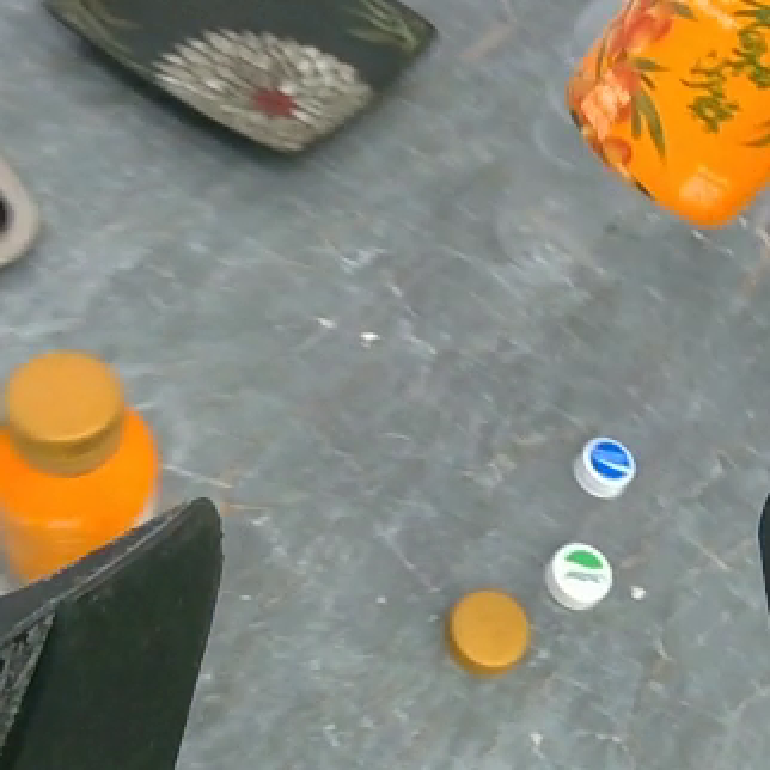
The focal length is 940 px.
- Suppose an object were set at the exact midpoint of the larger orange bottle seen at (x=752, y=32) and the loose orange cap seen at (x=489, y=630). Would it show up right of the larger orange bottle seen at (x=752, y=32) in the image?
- no
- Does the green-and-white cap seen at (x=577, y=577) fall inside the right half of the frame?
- yes
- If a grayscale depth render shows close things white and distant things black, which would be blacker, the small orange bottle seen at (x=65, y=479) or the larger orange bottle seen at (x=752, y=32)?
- the small orange bottle
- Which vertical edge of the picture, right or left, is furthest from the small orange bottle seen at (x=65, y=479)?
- right
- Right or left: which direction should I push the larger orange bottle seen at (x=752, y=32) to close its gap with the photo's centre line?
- left
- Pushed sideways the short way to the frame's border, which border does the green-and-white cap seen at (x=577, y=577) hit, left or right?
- right
